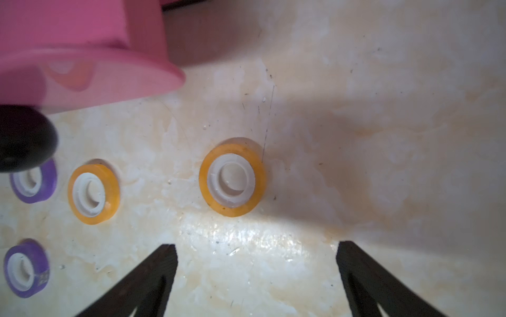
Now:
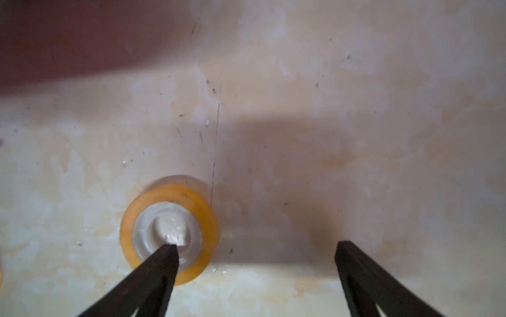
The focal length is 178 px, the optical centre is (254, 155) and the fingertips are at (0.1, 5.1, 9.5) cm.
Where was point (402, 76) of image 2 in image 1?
[426, 63]
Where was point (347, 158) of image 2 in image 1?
[375, 129]
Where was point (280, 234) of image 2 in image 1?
[314, 188]
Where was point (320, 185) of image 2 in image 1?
[350, 150]
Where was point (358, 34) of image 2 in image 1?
[387, 31]
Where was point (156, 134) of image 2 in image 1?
[227, 107]
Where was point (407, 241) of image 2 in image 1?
[427, 203]
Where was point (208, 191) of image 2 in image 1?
[261, 150]
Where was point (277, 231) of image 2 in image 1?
[312, 186]
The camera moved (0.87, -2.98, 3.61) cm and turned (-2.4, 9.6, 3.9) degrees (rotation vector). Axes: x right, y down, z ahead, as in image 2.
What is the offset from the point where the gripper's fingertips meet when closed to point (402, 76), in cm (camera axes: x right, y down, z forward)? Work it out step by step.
Match in image 1: (426, 63)
Lens distortion: small
Without the rotation = (426, 63) rotated by (2.4, -9.6, -3.9) degrees = (373, 56)
Parallax in x = 373 − 402 = -29 px
Pixels from centre = 373 − 254 = 119 px
Depth = (focal length × move right − pixels from centre × move ahead) ÷ parallax = (178 × 0.87 − 119 × 3.61) ÷ (-29) = (154.86 − 429.59) ÷ (-29) = -274.73 ÷ (-29) = 9.5 cm
Right of the camera ≈ 7.9 cm
Down from the camera ≈ -4.0 cm
From the fingertips = (right, down, depth) − fingertips = (7.9, -4.0, 9.5) − (0.1, 5.1, 9.5) = (7.8, -9.1, 0.0) cm
Between the fingers? no
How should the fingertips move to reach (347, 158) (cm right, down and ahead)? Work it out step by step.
Match in image 1: (375, 129)
Lens distortion: small
Without the rotation = (375, 129) rotated by (2.4, -9.6, -3.9) degrees = (334, 117)
Parallax in y = 117 − 158 = -41 px
Pixels from centre = 117 − 155 = -38 px
Depth = (focal length × move down − pixels from centre × move ahead) ÷ parallax = (178 × (-2.98) − (-38) × 3.61) ÷ (-41) = (-530.44 − (-137.18)) ÷ (-41) = -393.26 ÷ (-41) = 9.6 cm
Right of the camera = (x − centre x) × depth ÷ focal length = (347 − 254) × 9.6 ÷ 178 = 5.0 cm
Down from the camera = (y − centre y) × depth ÷ focal length = (158 − 155) × 9.6 ÷ 178 = 0.2 cm
From the fingertips = (right, down, depth) − fingertips = (5.0, 0.2, 9.6) − (0.1, 5.1, 9.5) = (4.9, -4.9, 0.1) cm
Between the fingers? no
